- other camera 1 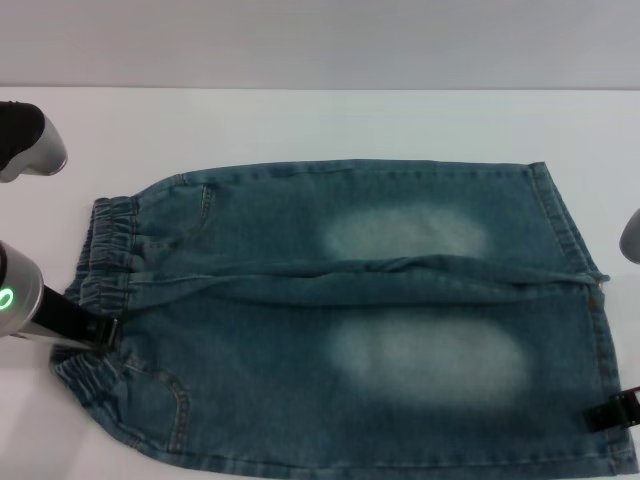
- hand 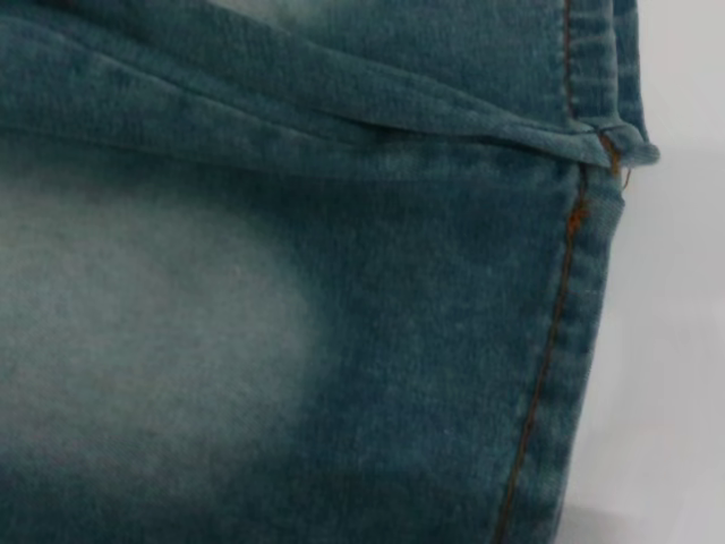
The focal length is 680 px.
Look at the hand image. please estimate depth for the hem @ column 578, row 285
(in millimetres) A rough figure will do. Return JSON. {"answer_mm": 219}
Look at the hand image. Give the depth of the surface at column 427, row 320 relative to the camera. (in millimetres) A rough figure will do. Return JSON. {"answer_mm": 214}
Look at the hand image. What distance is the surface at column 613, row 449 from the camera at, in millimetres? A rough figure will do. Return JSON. {"answer_mm": 211}
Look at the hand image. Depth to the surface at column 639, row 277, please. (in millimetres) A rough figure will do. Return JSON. {"answer_mm": 225}
